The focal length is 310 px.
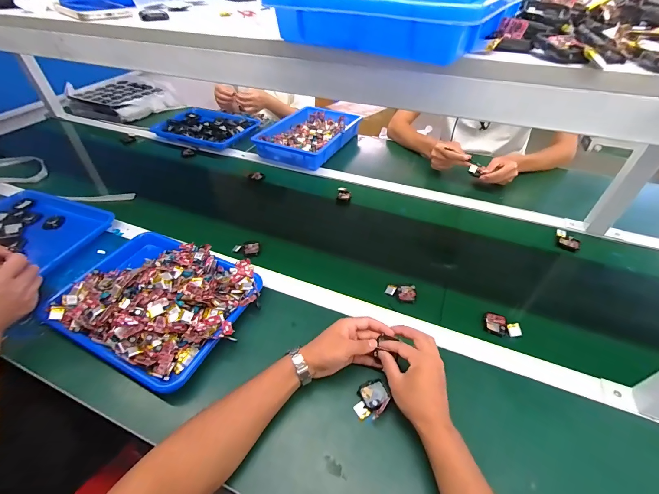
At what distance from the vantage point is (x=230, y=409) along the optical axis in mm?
403

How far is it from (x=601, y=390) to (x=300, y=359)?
1.509 ft

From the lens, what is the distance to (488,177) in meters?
0.83

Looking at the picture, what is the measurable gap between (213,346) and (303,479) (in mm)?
229

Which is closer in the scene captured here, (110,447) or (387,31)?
(387,31)

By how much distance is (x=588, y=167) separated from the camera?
7.246 ft

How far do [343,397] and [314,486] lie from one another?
0.11 metres

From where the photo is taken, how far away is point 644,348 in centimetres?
54.0

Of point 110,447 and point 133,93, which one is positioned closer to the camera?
point 110,447

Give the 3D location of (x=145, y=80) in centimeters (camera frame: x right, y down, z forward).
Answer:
(-76.4, -69.2, 128.8)

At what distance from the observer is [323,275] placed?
86.0 centimetres

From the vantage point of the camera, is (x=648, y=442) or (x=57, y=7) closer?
(x=648, y=442)

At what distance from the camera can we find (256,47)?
0.43 metres

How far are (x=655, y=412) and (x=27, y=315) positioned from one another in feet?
3.27

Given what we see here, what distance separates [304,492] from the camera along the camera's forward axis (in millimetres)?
387

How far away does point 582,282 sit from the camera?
641 mm

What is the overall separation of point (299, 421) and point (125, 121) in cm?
122.3

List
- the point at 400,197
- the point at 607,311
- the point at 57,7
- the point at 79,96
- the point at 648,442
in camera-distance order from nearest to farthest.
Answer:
the point at 648,442 < the point at 57,7 < the point at 607,311 < the point at 400,197 < the point at 79,96

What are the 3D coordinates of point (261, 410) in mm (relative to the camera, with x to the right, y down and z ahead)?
(-92, 221, 418)

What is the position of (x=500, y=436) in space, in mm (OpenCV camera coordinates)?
(264, 292, 477)

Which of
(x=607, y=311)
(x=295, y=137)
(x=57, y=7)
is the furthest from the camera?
(x=295, y=137)

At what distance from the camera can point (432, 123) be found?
5.372 ft

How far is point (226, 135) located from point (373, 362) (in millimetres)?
866
